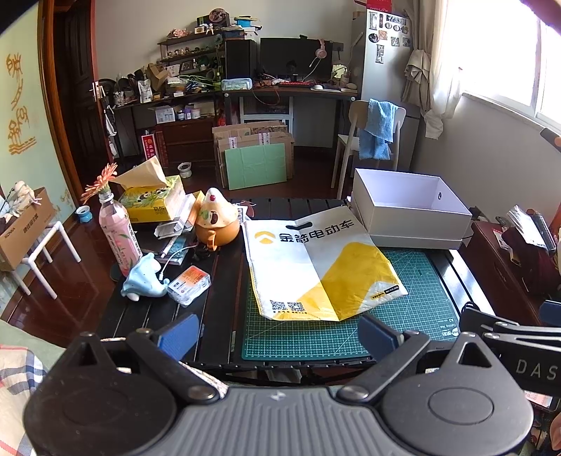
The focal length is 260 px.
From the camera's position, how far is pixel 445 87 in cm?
109.6

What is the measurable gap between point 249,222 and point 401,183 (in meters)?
0.469

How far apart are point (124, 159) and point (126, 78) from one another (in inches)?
33.51

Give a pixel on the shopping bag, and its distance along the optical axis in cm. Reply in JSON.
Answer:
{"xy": [316, 266], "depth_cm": 57.9}

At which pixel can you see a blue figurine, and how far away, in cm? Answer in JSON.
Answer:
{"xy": [144, 281], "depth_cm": 46.6}

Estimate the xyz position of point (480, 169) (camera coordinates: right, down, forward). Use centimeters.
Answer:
(112.9, -48.1, 110.1)

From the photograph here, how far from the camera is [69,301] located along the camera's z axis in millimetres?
1039

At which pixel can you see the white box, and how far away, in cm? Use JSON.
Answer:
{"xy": [410, 210], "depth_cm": 54.7}

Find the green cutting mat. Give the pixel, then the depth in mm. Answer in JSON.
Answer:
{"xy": [403, 315], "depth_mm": 479}

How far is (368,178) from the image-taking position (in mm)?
708

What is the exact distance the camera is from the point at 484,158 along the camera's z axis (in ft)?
3.444

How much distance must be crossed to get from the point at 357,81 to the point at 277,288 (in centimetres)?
185.4

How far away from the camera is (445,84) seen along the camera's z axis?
108.6 centimetres

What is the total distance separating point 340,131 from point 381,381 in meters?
2.388

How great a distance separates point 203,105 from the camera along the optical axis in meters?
1.802

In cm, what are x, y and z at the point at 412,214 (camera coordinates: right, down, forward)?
(30.9, -9.4, 55.4)

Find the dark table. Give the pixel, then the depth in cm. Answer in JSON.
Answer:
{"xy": [223, 292], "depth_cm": 52.6}

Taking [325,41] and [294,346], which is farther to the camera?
[325,41]

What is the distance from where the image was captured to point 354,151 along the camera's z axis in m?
1.429

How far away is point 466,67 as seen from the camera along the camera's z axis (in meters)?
0.943

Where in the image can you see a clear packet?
(189, 284)

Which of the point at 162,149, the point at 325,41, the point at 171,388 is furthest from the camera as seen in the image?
the point at 162,149

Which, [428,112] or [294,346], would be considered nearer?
[294,346]
